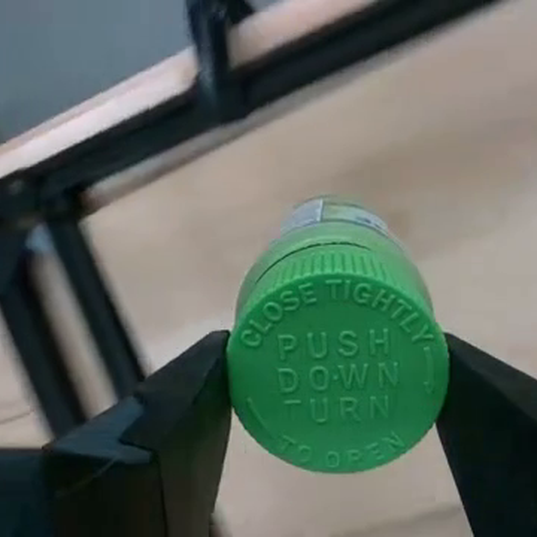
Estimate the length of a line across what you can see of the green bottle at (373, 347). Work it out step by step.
Real span ≈ 4.1 cm
Endpoints: (235, 313), (448, 366)
Span in the image = √((448 - 235)² + (366 - 313)²) = 219 px
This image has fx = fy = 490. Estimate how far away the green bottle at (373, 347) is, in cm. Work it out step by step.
Distance = focal length · real span / span in the image = 490 · 4.1 / 219 = 9.2 cm
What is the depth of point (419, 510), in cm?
23.1
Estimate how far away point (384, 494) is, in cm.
23.3
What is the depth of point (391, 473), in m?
0.231
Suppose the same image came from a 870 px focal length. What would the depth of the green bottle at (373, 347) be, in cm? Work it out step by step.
Distance = focal length · real span / span in the image = 870 · 4.1 / 219 = 16.3 cm
